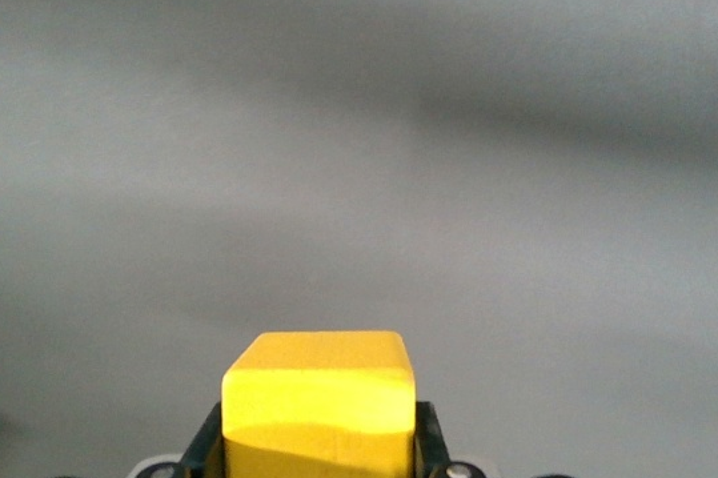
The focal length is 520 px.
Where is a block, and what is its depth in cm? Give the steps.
Pixel: (319, 404)
Edges: (225, 443), (412, 443)
Apparent size = 412 - 225 = 187 px
True size ≈ 4.7 cm
Distance from the camera = focal length · true size / apparent size = 520 · 4.7 / 187 = 13.1 cm
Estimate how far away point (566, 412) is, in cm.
45.7
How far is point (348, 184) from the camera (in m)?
0.443
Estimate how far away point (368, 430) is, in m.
0.129
